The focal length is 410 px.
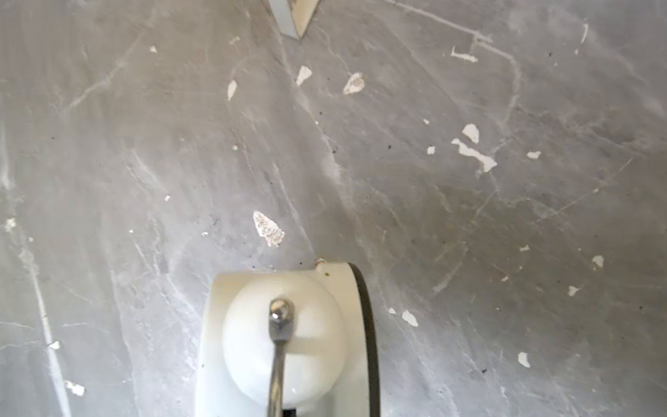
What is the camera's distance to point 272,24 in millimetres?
249

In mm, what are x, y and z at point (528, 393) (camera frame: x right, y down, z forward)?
(91, 83, 213)

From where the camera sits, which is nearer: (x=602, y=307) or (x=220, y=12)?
(x=602, y=307)

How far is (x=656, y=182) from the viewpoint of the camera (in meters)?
0.224

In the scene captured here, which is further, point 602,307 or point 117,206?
point 117,206

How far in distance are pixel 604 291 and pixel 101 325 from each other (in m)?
0.267

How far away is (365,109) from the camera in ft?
0.780

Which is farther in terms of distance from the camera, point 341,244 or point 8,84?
point 8,84

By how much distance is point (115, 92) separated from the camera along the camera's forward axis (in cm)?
24.9

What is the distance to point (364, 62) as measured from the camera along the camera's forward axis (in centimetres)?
24.2

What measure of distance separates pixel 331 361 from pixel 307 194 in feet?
0.449

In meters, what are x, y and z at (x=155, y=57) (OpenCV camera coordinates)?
(-0.113, -0.089, 0.251)

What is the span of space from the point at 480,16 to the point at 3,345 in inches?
13.25

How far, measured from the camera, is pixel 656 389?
8.31 inches

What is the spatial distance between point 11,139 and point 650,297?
372 mm

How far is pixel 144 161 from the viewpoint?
24.1 cm

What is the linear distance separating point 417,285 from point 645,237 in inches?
4.09

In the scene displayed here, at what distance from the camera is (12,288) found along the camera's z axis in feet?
0.772

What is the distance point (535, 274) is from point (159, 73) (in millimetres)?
234

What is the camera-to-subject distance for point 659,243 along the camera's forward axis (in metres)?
0.220

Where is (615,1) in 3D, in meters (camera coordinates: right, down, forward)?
(0.136, -0.095, 0.238)
